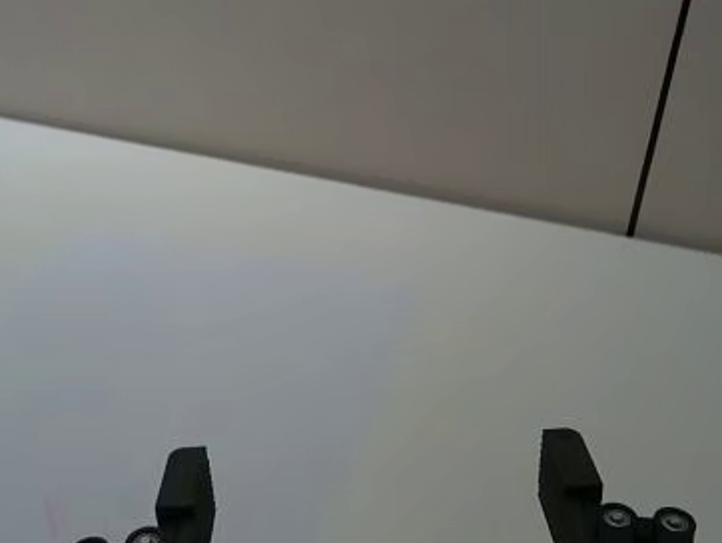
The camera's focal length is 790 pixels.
Prompt: Where along the depth axis is the spot at (238,456), counting from the camera? Reply in plain English.
Response: Its depth is about 34 centimetres.

Prompt: How far away does the spot at (212,58) sit from the point where this was shot? Reply in plain English.
Response: The spot at (212,58) sits about 57 centimetres away.

Prompt: From the camera, how far is the spot at (88,26)? Reply in plain English.
Response: About 59 centimetres from the camera.

Prompt: How far does the camera sit from the spot at (505,78)? Reply in plain English.
Response: Looks like 51 centimetres.

